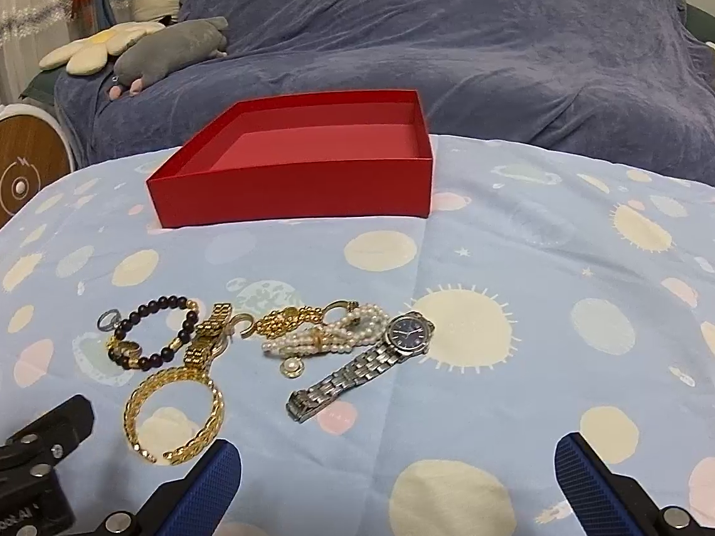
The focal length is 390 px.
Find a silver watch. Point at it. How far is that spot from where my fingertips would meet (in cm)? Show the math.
Where the fingertips would meet: at (397, 432), depth ≈ 12.9 cm
Silver watch: at (409, 333), depth ≈ 20.9 cm
Ahead = object depth - fingertip depth = 20.9 - 12.9 = 8.0 cm
Right of the fingertips ≈ 0.7 cm
Down from the fingertips ≈ -3.2 cm
Distance = sqrt(ahead^2 + right^2 + down^2) = sqrt(8.0^2 + 0.7^2 + (-3.2)^2) = 8.6 cm
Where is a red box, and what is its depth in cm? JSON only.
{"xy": [266, 137], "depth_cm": 43.4}
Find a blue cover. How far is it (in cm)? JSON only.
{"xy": [545, 49], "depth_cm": 89.8}
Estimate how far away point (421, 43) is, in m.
0.927
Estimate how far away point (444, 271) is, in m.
0.253
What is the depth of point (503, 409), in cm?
18.2
